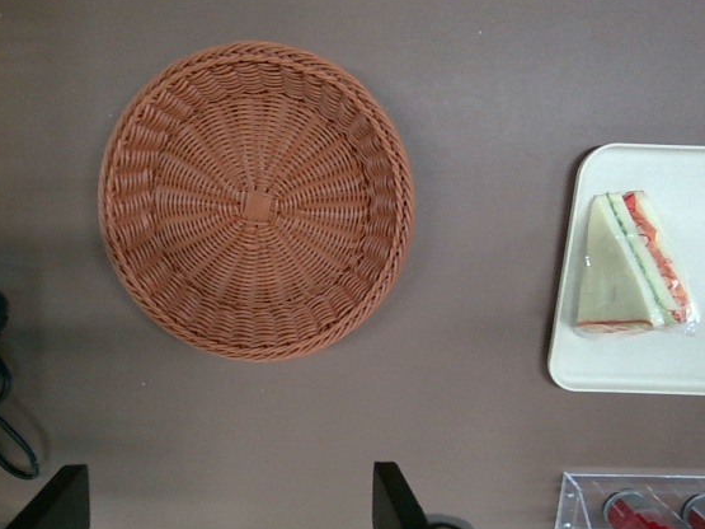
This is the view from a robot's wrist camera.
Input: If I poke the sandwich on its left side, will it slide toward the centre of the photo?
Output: No
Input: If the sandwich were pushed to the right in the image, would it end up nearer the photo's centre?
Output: No
